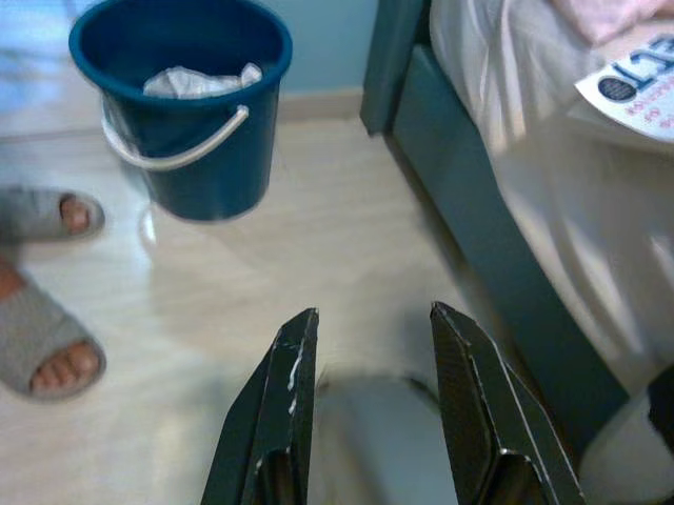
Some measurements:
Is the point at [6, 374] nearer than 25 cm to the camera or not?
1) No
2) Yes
1

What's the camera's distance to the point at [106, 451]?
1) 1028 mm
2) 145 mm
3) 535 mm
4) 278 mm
3

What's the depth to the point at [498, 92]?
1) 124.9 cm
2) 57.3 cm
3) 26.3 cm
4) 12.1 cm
2

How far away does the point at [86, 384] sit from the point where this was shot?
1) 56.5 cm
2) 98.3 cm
1

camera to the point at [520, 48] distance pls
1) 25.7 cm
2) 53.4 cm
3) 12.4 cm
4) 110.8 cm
2

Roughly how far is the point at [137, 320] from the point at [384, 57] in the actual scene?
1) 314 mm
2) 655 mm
2

